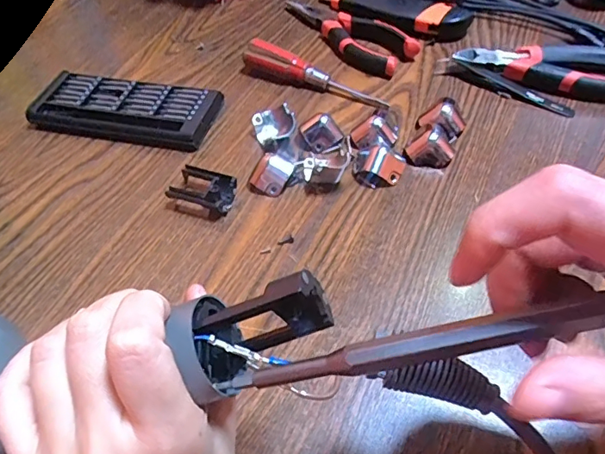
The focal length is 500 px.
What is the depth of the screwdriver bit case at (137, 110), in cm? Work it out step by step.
Edge pixels: (32, 100), (213, 123)
True size parallel to the image plane ≈ 15.6 cm
Size in pixels = √((213 − 32)² + (123 − 100)²) = 182 px
Depth = focal length × true size ÷ size in pixels = 500 × 15.6 ÷ 182 = 42.9 cm
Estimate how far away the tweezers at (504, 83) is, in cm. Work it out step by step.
Edge pixels: (436, 63), (572, 109)
True size parallel to the image plane ≈ 12.2 cm
Size in pixels = √((572 − 436)² + (109 − 63)²) = 144 px
Depth = focal length × true size ÷ size in pixels = 500 × 12.2 ÷ 144 = 42.4 cm
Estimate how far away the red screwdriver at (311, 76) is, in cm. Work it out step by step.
Edge pixels: (243, 53), (389, 103)
True size parallel to the image plane ≈ 13.6 cm
Size in pixels = √((389 − 243)² + (103 − 53)²) = 154 px
Depth = focal length × true size ÷ size in pixels = 500 × 13.6 ÷ 154 = 44.2 cm
